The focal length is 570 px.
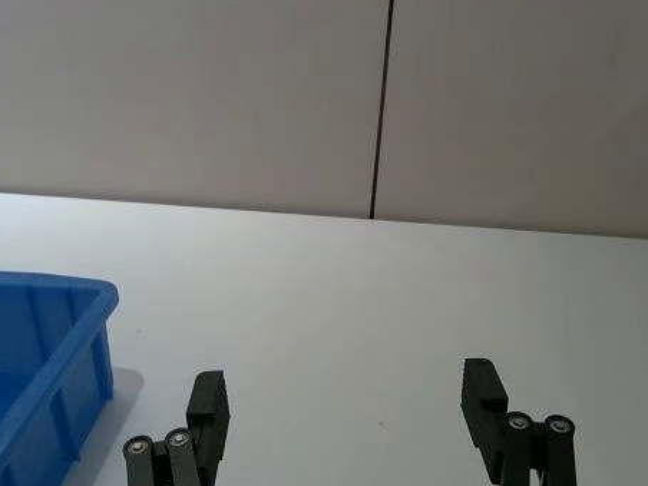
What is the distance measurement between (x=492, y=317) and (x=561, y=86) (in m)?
0.23

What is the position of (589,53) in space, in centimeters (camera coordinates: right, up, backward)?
(24.0, 17.1, -50.2)

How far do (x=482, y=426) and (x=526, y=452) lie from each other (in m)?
0.02

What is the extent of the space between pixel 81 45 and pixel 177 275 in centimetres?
25.0

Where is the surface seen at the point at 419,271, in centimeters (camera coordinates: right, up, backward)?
(8.5, -2.6, -50.4)

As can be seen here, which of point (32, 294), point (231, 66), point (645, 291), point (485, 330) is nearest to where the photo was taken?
point (32, 294)

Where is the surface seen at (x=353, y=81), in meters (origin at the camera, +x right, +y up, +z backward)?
(0.028, 0.153, -0.532)

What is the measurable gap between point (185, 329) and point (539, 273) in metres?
0.31

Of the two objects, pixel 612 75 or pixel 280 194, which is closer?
pixel 612 75

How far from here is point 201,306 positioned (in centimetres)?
44.2

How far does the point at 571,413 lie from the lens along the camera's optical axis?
14.12 inches

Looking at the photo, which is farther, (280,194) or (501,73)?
(280,194)

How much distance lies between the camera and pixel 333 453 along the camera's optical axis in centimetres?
32.3

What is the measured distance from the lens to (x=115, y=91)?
555 mm

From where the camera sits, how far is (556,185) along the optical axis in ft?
1.85

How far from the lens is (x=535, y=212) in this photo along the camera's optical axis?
0.58 meters

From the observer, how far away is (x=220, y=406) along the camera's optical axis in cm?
16.7

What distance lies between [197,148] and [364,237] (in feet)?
0.63

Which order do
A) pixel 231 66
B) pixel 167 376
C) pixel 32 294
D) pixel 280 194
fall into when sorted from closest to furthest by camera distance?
1. pixel 32 294
2. pixel 167 376
3. pixel 231 66
4. pixel 280 194

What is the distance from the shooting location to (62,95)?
1.840 ft

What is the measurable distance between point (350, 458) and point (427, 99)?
34.6 centimetres

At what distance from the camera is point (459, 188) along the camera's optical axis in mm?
574

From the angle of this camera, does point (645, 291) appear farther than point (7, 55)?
No
